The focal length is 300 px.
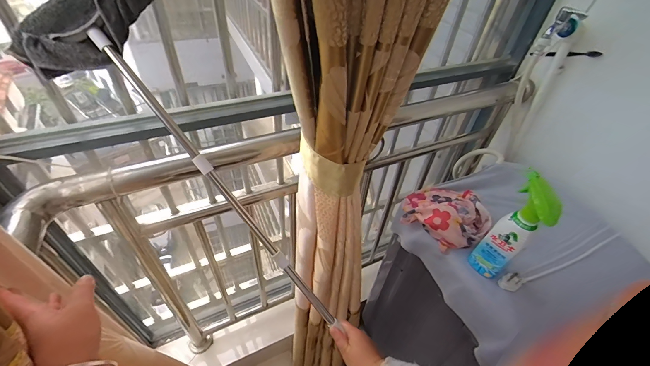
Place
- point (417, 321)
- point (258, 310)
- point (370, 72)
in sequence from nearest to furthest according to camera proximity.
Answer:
point (370, 72) < point (258, 310) < point (417, 321)

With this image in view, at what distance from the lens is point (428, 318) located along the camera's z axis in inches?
54.48

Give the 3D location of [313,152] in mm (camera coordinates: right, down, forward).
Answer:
(-17, -45, 434)

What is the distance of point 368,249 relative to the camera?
1.481 metres

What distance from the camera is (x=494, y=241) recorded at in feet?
1.879

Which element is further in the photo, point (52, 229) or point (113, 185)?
point (52, 229)

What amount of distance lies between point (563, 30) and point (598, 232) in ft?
1.765

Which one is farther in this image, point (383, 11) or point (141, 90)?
point (141, 90)

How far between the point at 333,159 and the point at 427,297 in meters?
1.212

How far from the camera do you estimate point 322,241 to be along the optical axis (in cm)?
54.1

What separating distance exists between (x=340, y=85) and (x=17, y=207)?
570mm

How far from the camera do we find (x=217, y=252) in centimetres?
112.3

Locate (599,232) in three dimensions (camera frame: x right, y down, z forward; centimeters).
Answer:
(69.1, 12.5, 74.4)

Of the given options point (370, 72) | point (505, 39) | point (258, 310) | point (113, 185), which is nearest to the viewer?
point (370, 72)

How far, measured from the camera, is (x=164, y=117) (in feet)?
1.562

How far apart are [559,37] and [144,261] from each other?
1.242m

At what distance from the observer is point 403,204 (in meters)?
0.784

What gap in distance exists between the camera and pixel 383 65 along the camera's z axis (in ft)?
1.078

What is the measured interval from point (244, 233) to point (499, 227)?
0.893 metres

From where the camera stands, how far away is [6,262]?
350mm

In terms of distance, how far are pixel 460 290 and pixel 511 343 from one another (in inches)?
4.85

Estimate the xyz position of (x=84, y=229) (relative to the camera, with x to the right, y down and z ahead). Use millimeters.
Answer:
(-653, 125, 803)

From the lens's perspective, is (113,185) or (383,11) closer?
(383,11)
